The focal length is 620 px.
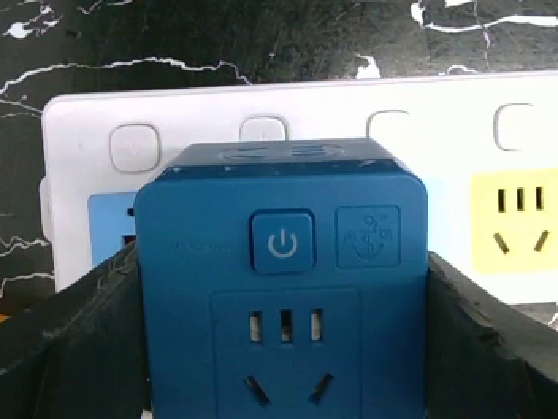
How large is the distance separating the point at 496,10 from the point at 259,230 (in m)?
0.154

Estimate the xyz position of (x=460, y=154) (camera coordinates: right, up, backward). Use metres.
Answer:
(0.060, 0.018, -0.201)

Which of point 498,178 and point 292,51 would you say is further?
point 292,51

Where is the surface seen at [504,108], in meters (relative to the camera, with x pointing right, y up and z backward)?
(0.074, 0.033, -0.199)

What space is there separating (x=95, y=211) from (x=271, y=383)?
3.95 inches

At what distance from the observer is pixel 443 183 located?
0.202 meters

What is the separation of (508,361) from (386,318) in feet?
0.139

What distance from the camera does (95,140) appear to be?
0.661 feet

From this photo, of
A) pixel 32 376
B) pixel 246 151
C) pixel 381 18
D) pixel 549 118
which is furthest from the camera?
pixel 381 18

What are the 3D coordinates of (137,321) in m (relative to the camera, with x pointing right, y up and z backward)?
(-0.028, -0.022, -0.124)

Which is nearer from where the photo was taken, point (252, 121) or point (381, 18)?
point (252, 121)

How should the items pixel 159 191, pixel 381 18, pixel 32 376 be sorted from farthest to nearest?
pixel 381 18 > pixel 159 191 > pixel 32 376

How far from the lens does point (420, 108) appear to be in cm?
20.0

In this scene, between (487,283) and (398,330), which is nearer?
(398,330)

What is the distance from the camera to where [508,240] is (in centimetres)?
20.4

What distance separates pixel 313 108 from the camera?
0.200 metres

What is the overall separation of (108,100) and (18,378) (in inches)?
5.50

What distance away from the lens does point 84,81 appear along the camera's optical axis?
23.0 centimetres

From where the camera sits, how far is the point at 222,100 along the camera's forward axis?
200 mm

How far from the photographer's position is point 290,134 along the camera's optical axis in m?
0.201

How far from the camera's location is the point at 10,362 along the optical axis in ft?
0.259

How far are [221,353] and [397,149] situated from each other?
3.97 inches
